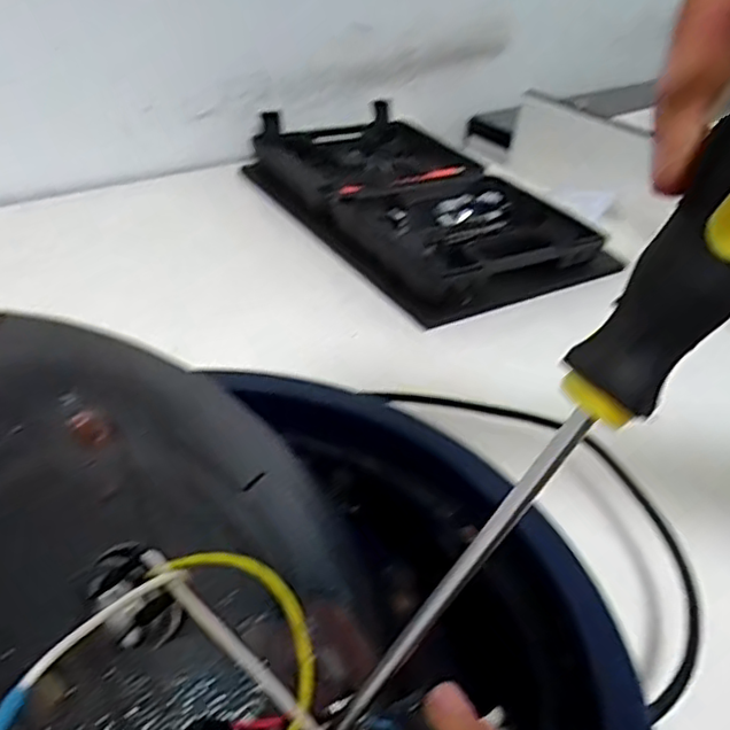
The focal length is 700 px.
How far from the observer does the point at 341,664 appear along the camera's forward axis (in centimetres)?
25.0

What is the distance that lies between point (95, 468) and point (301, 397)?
0.420 feet

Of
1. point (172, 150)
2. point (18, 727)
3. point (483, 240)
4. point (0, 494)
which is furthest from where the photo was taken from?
point (172, 150)

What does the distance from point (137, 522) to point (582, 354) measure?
15.0 centimetres

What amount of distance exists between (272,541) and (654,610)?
0.220m

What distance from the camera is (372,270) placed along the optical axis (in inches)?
24.04

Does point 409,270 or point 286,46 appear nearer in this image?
point 409,270

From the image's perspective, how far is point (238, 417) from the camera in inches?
12.09

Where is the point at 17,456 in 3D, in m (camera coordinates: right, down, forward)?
(-0.107, 0.028, 0.217)

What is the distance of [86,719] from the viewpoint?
178 mm

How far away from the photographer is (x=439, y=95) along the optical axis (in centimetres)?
101.8

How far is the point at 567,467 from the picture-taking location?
1.499 feet

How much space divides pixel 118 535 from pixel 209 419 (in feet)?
0.260

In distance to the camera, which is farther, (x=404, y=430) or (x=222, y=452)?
(x=404, y=430)

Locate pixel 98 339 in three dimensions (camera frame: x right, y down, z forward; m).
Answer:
(-0.106, -0.010, 0.278)

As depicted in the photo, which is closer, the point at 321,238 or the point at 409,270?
the point at 409,270

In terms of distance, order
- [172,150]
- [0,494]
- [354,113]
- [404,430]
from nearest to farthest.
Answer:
[0,494], [404,430], [172,150], [354,113]

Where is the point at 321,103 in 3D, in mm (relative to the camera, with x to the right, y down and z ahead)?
(-51, -310, 836)

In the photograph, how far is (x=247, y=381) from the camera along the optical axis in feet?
1.142

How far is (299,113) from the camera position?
0.838m

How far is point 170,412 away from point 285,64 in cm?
65.9

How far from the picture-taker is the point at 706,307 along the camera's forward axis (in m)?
0.150

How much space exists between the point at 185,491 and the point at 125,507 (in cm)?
2.5
